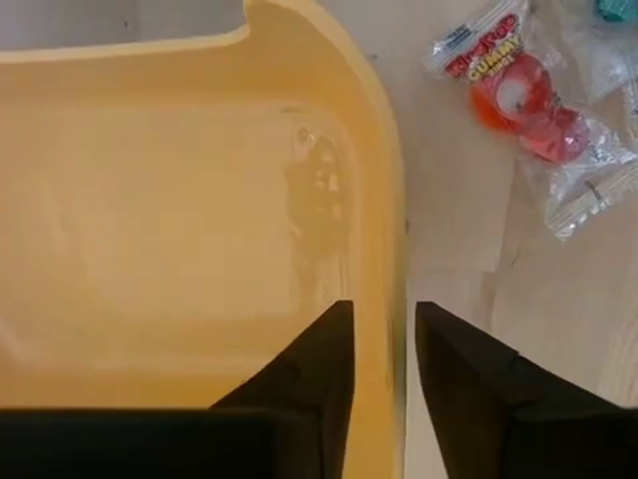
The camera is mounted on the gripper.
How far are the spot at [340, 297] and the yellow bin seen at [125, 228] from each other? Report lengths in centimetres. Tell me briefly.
Looks like 9.2 cm.
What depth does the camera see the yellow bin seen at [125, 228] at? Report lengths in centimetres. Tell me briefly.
18.2 cm, roughly.
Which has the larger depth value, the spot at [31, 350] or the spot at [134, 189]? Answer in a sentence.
The spot at [31, 350] is the farther one.
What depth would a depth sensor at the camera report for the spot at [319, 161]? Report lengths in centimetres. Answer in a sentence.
That's 16.2 cm.
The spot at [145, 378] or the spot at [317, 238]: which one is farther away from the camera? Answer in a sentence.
I think the spot at [145, 378].
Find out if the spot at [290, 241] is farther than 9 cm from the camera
Yes.
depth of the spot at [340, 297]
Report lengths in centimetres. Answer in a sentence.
It's about 17.2 cm away.
